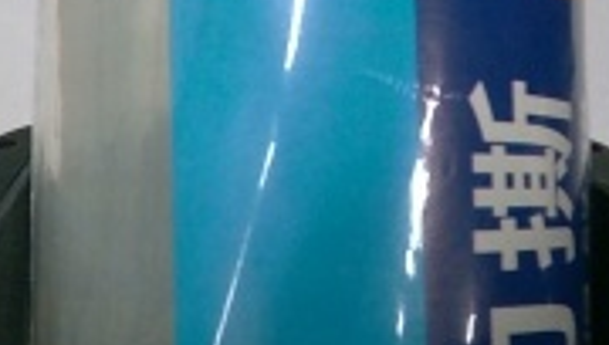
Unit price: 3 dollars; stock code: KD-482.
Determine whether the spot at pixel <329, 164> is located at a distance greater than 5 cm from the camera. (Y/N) Y
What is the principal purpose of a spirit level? A spirit level is used to check whether a surface is horizontal or vertical.
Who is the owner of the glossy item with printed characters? The photo cannot show that.
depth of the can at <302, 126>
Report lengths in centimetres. 7 cm
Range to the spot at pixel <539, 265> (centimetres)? 7 cm
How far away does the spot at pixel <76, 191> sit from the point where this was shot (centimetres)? 7 cm
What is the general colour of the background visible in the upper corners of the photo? Pale grey or off-white.
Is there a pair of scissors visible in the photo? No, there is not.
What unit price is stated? The stated unit price is 3 dollars.
